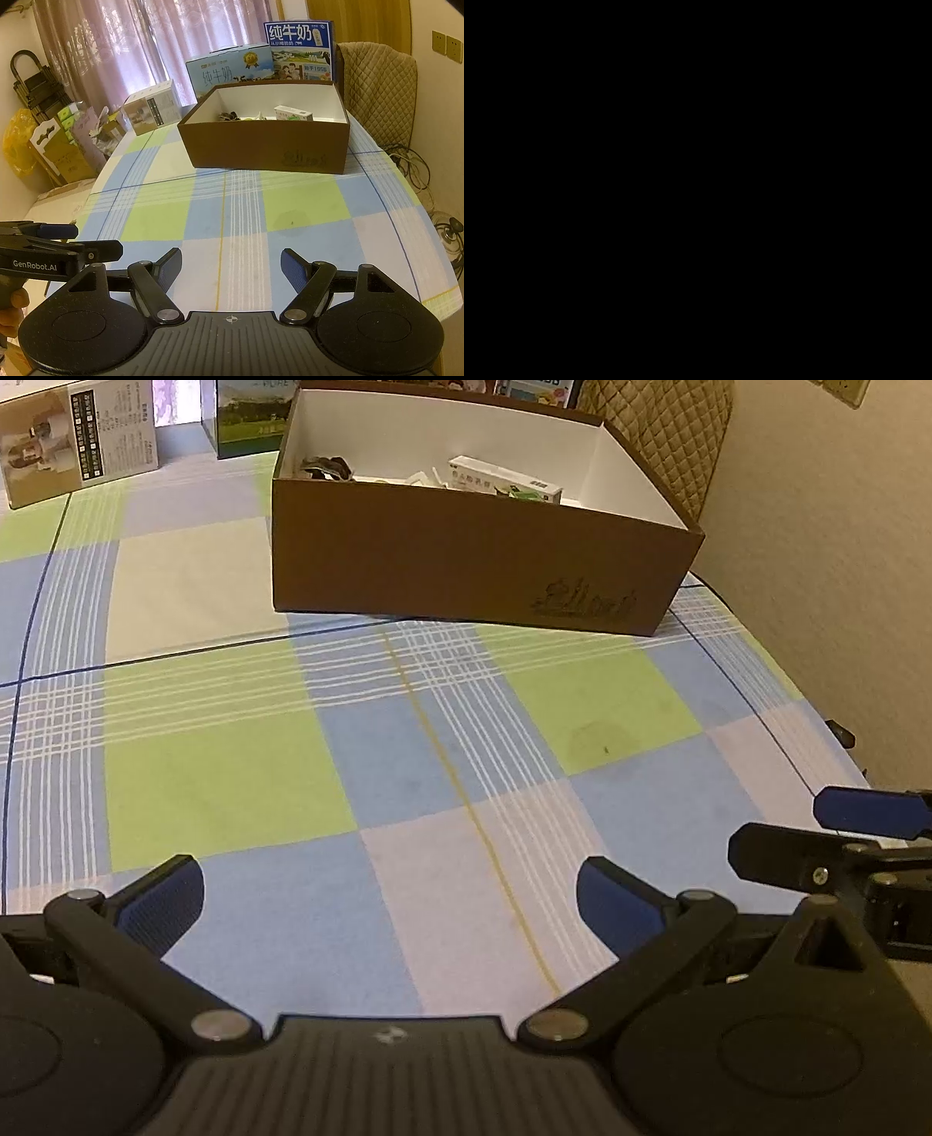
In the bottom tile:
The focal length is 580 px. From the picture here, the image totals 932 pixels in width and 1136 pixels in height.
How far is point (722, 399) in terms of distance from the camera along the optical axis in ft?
2.869

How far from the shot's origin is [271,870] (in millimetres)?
305

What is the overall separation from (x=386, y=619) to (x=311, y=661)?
7.8 cm

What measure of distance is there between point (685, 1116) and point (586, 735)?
383 millimetres

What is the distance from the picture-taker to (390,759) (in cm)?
37.2

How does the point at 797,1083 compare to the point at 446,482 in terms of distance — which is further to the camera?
the point at 446,482

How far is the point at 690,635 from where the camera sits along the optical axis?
0.534 meters

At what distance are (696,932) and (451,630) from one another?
401mm

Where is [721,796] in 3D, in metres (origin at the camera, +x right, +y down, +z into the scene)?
(0.198, 0.031, 0.414)

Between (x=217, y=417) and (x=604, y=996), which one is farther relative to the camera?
(x=217, y=417)

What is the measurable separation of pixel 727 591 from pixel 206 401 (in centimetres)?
103.2

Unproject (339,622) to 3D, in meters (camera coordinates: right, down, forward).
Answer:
(-0.100, -0.108, 0.438)

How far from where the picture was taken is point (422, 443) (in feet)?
1.834

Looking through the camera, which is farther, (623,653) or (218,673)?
(623,653)

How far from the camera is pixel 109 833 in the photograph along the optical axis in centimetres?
29.1

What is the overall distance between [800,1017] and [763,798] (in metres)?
0.410

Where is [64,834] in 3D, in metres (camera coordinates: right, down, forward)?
(-0.237, 0.050, 0.280)

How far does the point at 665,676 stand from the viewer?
1.587 ft

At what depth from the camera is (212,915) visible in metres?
0.280

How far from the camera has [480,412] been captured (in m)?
0.538

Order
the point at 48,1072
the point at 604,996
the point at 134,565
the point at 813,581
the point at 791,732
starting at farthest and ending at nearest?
the point at 813,581, the point at 791,732, the point at 134,565, the point at 604,996, the point at 48,1072

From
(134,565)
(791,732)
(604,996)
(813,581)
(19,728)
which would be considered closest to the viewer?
(604,996)

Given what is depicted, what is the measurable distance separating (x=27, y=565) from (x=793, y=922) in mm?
599
